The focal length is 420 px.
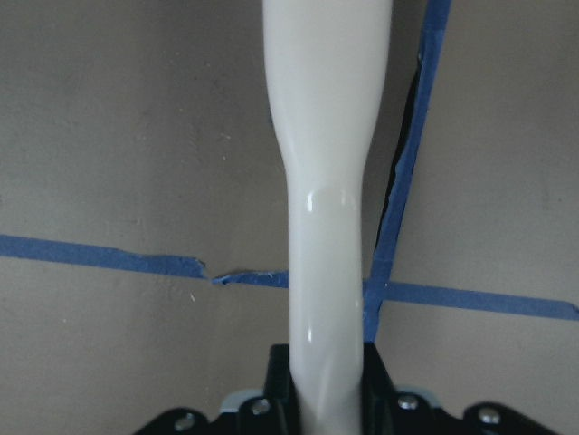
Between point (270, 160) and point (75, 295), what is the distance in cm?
11.0

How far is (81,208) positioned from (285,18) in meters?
0.12

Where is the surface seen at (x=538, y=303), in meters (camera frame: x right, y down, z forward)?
(0.124, 0.045, 0.212)

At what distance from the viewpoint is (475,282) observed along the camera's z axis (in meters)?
0.21

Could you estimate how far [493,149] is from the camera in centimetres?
18.9

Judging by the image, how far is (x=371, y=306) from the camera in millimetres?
205

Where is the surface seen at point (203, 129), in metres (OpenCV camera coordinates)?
(-0.039, -0.036, 0.178)

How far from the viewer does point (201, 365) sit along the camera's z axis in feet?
0.68

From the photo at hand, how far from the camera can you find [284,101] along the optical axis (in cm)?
13.3

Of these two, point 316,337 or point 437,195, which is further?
point 437,195

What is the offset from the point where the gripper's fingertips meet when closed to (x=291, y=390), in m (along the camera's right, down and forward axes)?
(-0.012, -0.006, -0.030)

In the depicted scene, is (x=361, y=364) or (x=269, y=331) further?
(x=269, y=331)

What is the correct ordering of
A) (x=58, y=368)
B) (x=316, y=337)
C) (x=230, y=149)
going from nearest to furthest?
(x=316, y=337) → (x=230, y=149) → (x=58, y=368)

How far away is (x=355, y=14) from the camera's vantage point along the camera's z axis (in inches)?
4.99

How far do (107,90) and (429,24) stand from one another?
0.14m

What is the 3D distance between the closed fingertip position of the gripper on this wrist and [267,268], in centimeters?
5.6

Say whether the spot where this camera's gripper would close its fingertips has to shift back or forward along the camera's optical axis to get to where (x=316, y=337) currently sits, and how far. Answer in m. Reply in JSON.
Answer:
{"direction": "back", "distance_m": 0.030}

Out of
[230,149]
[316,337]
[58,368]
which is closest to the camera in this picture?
[316,337]

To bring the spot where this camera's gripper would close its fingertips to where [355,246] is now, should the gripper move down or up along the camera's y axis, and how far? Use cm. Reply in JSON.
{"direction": "up", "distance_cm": 5.0}

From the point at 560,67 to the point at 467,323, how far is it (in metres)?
0.13

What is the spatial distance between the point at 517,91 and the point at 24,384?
268mm

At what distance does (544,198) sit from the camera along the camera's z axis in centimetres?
19.7

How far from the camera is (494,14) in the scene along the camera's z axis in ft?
0.57

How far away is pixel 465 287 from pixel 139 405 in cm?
17.4

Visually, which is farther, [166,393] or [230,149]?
[166,393]

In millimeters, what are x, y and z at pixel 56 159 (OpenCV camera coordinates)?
(-101, -24, 177)

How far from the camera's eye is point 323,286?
129mm
